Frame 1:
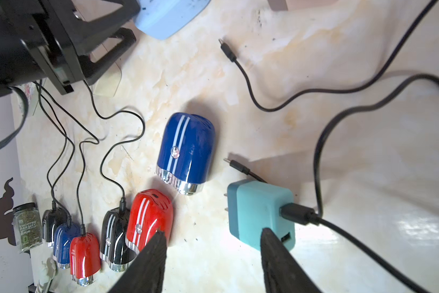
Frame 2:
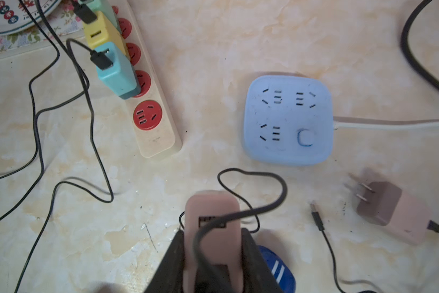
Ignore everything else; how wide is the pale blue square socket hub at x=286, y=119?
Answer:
10.1 cm
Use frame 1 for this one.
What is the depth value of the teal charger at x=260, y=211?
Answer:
13.0 cm
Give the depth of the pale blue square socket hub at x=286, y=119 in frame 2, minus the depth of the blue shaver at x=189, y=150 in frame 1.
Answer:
4.5 cm
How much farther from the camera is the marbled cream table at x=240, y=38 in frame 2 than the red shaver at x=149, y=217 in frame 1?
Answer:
7.9 cm
